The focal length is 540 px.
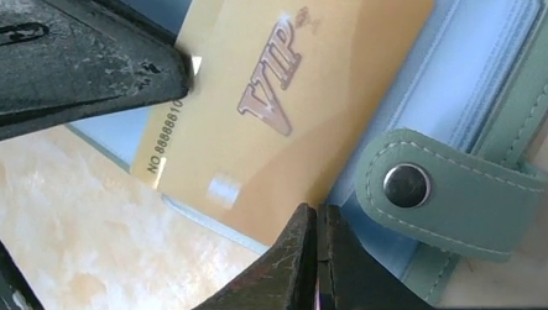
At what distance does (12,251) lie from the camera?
0.261 metres

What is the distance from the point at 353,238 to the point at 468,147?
0.037m

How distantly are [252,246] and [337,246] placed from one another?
0.217 feet

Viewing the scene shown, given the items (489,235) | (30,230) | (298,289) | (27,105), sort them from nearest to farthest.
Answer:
(298,289)
(489,235)
(27,105)
(30,230)

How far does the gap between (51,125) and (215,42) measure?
1.84 inches

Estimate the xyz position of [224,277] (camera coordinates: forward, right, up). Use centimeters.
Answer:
(18.5, -1.6, -4.1)

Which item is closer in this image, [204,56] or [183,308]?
[204,56]

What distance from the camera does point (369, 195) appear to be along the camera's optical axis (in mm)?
112

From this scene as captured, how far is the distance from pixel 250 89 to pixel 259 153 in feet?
0.059

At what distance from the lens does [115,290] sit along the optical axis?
22.0 centimetres

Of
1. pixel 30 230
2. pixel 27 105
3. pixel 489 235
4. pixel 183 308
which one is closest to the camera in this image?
pixel 489 235

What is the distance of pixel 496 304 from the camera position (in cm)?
13.1

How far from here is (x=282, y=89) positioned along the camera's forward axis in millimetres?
141

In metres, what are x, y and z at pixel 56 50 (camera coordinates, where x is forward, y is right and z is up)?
(0.135, -0.052, 0.025)

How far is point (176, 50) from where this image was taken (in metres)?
0.141

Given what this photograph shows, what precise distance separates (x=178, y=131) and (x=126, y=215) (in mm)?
68

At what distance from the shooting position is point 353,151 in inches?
5.54

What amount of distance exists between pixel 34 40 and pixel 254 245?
8.3 cm

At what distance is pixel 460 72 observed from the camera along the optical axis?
123mm

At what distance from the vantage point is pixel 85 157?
0.739 feet

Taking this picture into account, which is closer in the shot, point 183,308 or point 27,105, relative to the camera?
point 27,105

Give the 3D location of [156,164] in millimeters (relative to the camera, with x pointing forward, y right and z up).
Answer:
(167, -35, -3)

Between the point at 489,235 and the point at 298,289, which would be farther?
the point at 489,235
